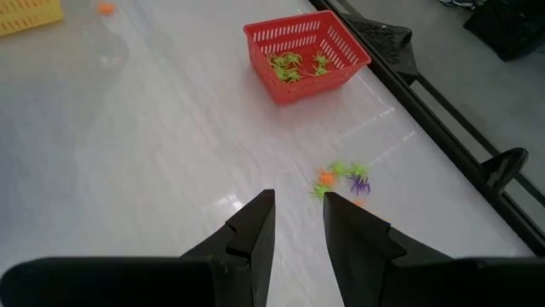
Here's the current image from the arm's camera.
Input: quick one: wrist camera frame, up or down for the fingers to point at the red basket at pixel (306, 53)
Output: Up.
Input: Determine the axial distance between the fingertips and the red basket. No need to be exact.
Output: 0.38 m.
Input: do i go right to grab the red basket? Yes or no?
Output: Yes.
